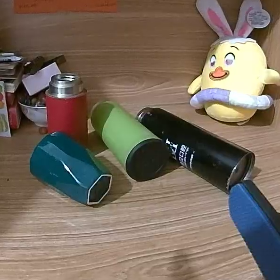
Give me the depth of the red flask near (x=66, y=109). Measure in centimeters. Format: JSON
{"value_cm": 40.6}
How long is the teal faceted cup near (x=70, y=168), measured along its longest visible side (centimeters)? Format: JSON
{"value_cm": 10.7}
Edge to edge, how wide is the teal faceted cup near (x=70, y=168) (centimeters)? Format: JSON
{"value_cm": 6.4}
depth of the black cup near (x=197, y=150)
Measure in centimeters. Format: JSON
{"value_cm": 38.1}
